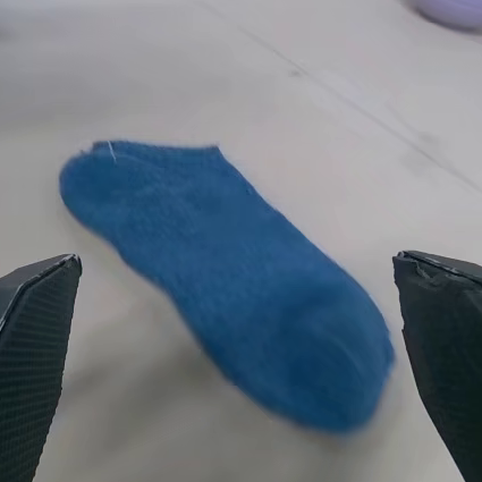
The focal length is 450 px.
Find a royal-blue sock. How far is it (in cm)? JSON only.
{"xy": [282, 319], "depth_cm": 17.3}
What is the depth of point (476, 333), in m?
0.07
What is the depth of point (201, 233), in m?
0.20
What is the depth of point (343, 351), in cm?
16.7
